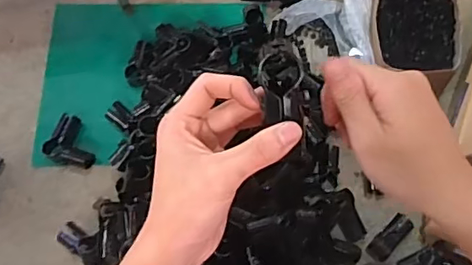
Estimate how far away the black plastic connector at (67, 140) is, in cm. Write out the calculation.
Edges: (53, 132), (96, 160)
Physical size ~ 8.7 cm
Size in the image = sqrt((96 - 53)**2 + (160 - 132)**2) = 51 px
Focal length ~ 530 px
Depth = focal length * physical size / size in the image = 530 * 8.7 / 51 = 90.4 cm
